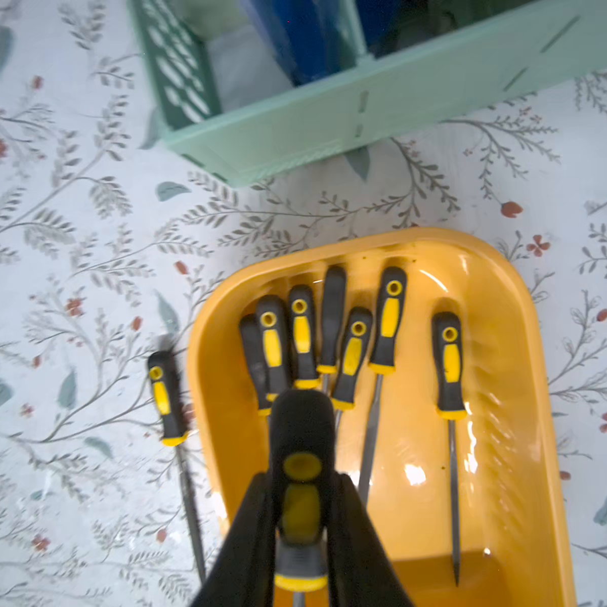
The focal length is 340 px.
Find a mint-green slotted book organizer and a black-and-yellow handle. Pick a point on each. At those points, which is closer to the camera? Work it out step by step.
Mint-green slotted book organizer: at (544, 43), depth ≈ 14.1 cm
Black-and-yellow handle: at (355, 340), depth ≈ 21.0 cm
Depths: 14.1 < 21.0
Answer: mint-green slotted book organizer
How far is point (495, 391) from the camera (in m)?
0.195
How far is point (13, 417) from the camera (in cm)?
26.1
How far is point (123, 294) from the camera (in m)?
0.242
